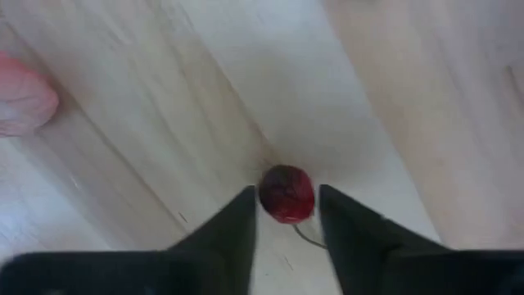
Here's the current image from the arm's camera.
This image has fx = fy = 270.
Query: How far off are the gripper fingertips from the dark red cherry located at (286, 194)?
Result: 10 mm
